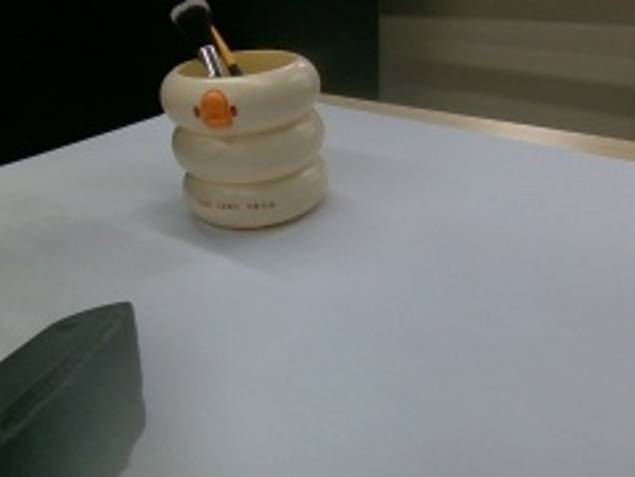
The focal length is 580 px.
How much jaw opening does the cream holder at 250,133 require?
I'd estimate 9.6 centimeters.
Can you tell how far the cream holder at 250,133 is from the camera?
The camera is 34.8 centimeters from the cream holder at 250,133.
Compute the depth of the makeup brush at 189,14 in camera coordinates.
Its depth is about 36.4 centimeters.
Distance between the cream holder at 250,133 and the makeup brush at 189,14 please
Straight line: 9.2 centimeters.
